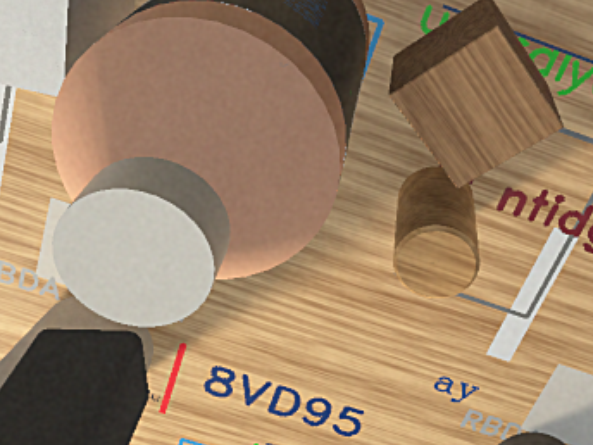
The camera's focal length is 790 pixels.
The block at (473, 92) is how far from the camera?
It's 22.9 centimeters away.
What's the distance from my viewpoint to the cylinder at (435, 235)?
The cylinder at (435, 235) sits about 24.9 centimeters away.
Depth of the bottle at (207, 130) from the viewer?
I'd say 16.0 centimeters.
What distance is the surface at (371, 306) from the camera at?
About 32.2 centimeters.
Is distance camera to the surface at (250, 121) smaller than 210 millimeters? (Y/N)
Y
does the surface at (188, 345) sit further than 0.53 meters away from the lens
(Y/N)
N
